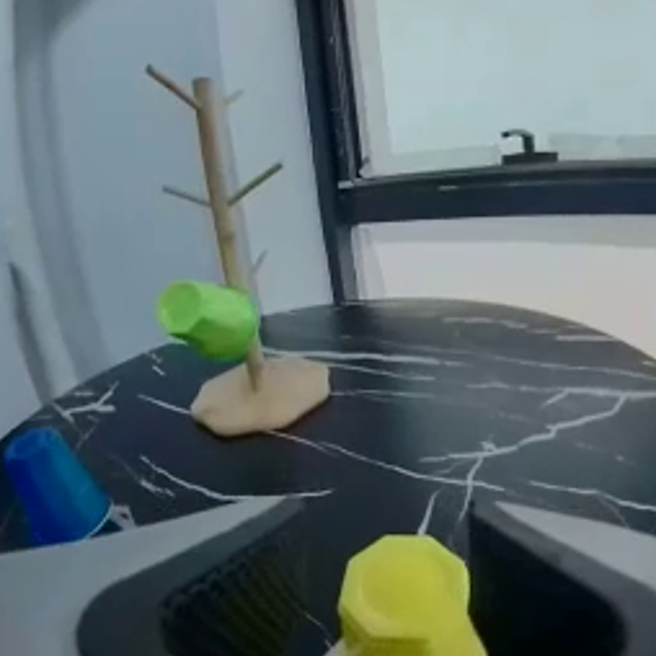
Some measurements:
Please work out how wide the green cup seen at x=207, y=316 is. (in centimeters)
Approximately 8.7 cm.

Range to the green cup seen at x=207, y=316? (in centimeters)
Approximately 30.1 cm.

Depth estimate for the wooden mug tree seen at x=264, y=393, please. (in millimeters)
Approximately 408 mm.

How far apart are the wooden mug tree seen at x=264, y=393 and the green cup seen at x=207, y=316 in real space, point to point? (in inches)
Approximately 5.5 in.

